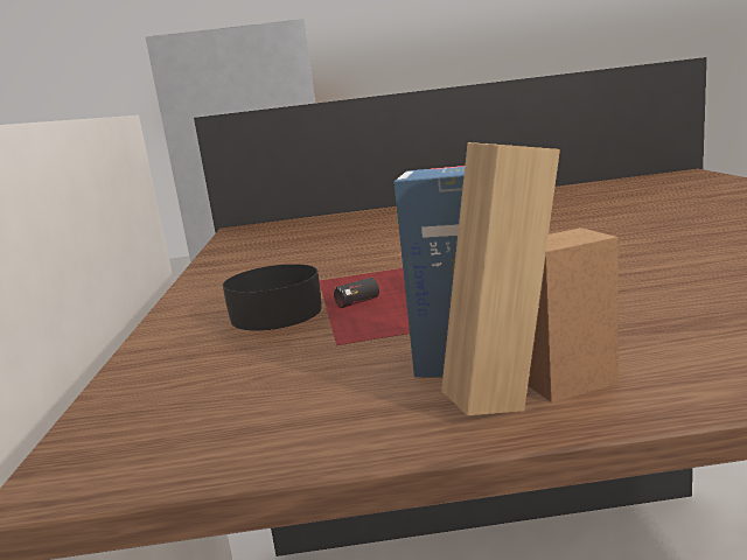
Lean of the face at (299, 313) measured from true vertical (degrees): 4°
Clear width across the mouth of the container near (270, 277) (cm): 11.1 centimeters
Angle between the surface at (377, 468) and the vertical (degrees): 89°
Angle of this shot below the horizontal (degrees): 16°
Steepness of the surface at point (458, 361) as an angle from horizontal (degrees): 79°
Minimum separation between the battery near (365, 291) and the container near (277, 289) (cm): 1.5 centimeters
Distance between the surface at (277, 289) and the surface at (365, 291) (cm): 11.4 centimeters
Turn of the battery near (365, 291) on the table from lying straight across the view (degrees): 33°
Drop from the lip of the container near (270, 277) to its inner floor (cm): 4.4 centimeters
